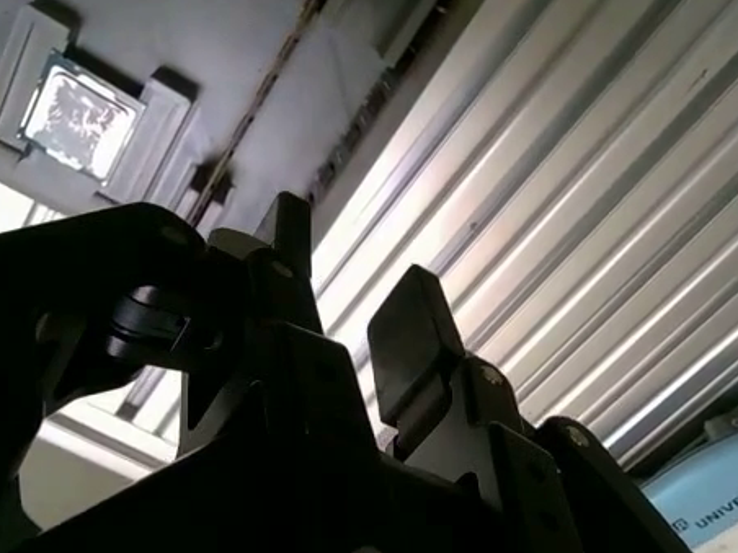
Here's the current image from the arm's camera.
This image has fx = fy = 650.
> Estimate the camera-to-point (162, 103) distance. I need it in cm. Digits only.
23.2
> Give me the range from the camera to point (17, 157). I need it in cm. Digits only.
23.8
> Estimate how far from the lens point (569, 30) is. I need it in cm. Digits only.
24.8
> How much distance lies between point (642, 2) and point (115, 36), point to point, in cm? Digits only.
19.3
